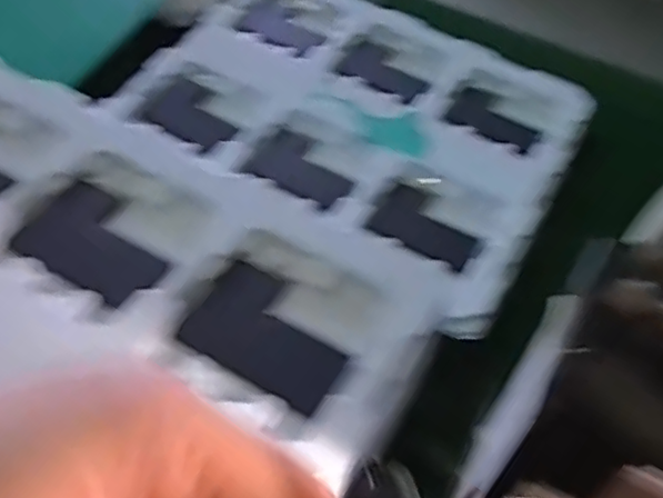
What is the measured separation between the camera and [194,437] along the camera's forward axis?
13.7 centimetres

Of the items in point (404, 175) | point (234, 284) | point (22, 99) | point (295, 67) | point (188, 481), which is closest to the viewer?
point (188, 481)

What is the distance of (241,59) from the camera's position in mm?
568

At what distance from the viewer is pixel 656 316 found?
0.609ft

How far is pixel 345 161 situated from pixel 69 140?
0.683 ft

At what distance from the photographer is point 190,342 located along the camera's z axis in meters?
0.302

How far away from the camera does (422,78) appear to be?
57.6cm

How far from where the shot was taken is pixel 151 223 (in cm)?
34.2

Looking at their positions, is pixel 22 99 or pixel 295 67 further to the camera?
pixel 295 67

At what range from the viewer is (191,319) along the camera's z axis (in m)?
0.308

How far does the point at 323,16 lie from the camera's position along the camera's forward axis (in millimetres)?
617

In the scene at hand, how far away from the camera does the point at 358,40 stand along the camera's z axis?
59.7 cm

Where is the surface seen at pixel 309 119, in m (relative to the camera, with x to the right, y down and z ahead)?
(-0.018, -0.102, 0.534)

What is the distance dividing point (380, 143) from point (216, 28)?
18.7cm

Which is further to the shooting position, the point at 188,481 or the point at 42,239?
the point at 42,239

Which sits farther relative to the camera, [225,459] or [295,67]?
[295,67]

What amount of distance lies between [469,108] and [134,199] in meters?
0.315

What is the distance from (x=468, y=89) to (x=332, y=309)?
324mm

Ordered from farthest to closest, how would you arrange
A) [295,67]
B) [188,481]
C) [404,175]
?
[295,67]
[404,175]
[188,481]

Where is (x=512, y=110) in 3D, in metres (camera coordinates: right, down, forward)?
(0.151, -0.116, 0.571)

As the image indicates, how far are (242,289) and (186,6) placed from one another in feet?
1.177

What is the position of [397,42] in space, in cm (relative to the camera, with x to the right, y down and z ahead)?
(5.8, -18.2, 60.1)
